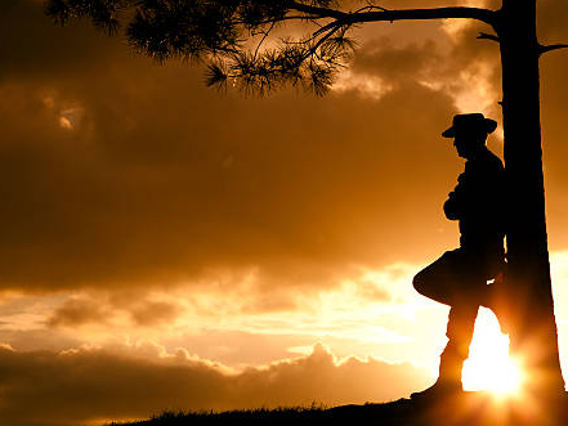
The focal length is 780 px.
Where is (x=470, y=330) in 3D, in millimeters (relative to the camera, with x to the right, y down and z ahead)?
(1823, 1144, 7600)

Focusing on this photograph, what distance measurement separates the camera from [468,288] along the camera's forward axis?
758 centimetres

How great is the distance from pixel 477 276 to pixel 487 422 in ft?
4.53

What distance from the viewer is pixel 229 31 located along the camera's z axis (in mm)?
10579

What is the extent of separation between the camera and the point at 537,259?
8254 millimetres

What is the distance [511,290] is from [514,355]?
0.70 m

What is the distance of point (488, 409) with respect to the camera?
7.49m

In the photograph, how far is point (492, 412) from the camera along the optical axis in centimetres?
745

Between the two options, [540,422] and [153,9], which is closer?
[540,422]

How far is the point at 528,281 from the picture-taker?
819 centimetres

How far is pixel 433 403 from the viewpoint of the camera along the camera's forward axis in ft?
25.1

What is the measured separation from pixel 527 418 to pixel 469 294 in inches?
50.4

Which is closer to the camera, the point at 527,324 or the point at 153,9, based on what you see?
the point at 527,324

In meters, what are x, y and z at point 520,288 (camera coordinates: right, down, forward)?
(2.49, 0.80, 8.16)

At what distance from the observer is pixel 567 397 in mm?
8024

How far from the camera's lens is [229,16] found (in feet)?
34.2

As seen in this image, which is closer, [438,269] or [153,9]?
[438,269]

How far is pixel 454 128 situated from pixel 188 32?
4.47 meters

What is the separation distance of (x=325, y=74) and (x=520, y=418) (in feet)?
18.6

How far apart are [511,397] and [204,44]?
19.9 feet

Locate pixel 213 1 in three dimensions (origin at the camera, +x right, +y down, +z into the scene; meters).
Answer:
(-0.93, -2.78, 10.33)
